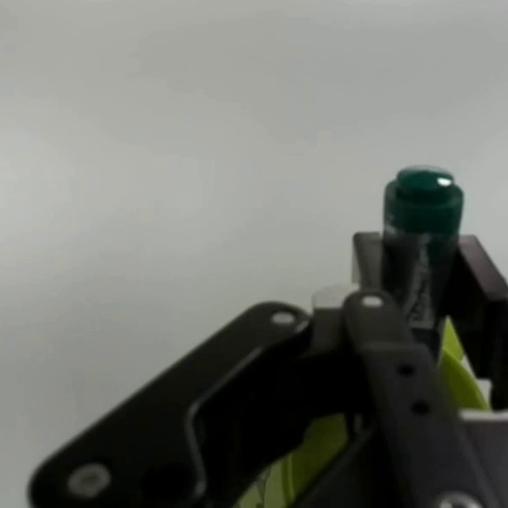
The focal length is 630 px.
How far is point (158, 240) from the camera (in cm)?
28.7
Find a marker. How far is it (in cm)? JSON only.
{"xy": [423, 195], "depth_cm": 15.0}
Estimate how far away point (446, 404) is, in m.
0.091
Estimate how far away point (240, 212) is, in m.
0.311
